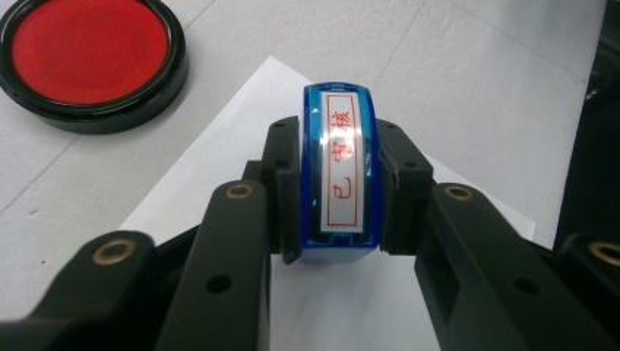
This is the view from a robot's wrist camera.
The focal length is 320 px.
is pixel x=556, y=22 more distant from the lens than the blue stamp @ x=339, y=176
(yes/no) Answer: yes
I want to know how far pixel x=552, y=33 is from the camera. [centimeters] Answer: 19.3 cm
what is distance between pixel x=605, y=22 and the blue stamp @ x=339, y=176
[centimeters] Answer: 25.8 cm
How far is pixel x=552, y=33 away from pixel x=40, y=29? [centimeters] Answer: 26.6 cm
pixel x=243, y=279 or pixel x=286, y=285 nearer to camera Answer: pixel x=243, y=279
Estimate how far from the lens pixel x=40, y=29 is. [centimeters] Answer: 12.3 cm
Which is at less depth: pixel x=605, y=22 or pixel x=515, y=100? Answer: pixel x=515, y=100
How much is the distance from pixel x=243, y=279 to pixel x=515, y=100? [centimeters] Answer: 17.8 cm
